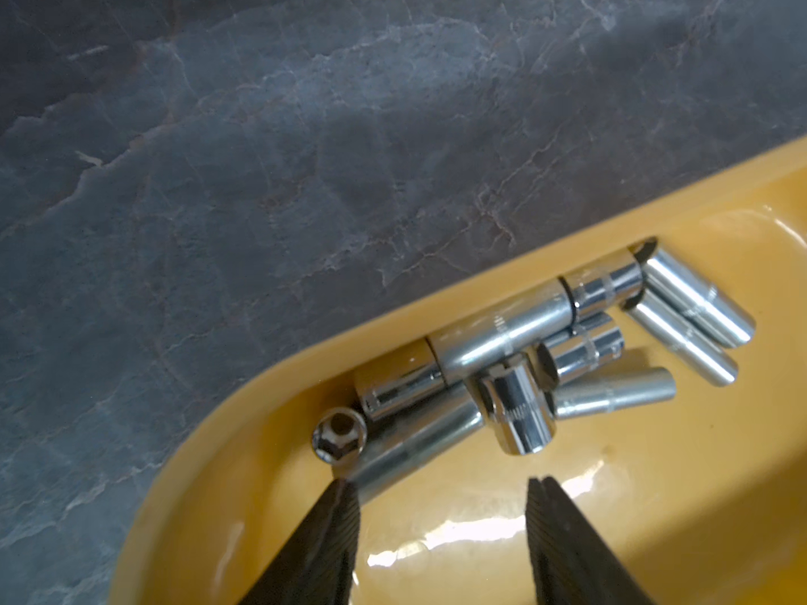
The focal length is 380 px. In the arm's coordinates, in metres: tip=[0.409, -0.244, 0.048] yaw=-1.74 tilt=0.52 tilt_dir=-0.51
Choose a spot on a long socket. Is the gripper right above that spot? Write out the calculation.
Long socket: pixel (419, 440)
Spot straight below the gripper: (429, 461)
Gap right in the picture ≈ -0.003 m
Gap up in the picture ≈ 0.006 m
Picture right, in the arm's axes = (cos(yaw), sin(yaw)) = (cos(-1.74), sin(-1.74)) = (-0.168, -0.986)
Picture up, in the arm's axes = (-sin(yaw), cos(yaw)) = (0.986, -0.168)
Move = gap right · picture right + gap up · picture up = -0.003 · (-0.168, -0.986) + 0.006 · (0.986, -0.168) = (0.006, 0.002) m
Goal = tip + move = (0.409, -0.244) + (0.006, 0.002) = (0.415, -0.242) m
Distance to move = √(0.006² + 0.002²) = 0.006 m
Lined up (within 0.02 m)? 0.006 < 0.02, so yes
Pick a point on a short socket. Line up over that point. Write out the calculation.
Short socket: pixel (519, 411)
Spot straight below the gripper: (429, 461)
Gap right in the picture ≈ 0.028 m
Gap up in the picture ≈ 0.012 m
Picture right, in the arm's axes = (cos(yaw), sin(yaw)) = (cos(-1.74), sin(-1.74)) = (-0.168, -0.986)
Picture up, in the arm's axes = (-sin(yaw), cos(yaw)) = (0.986, -0.168)
Move = gap right · picture right + gap up · picture up = 0.028 · (-0.168, -0.986) + 0.012 · (0.986, -0.168) = (0.007, -0.030) m
Goal = tip + move = (0.409, -0.244) + (0.007, -0.030) = (0.416, -0.274) m
Distance to move = √(0.007² + (-0.030)²) = 0.031 m
Lined up before the move (within 0.02 m)? 0.031 ≥ 0.02, so no
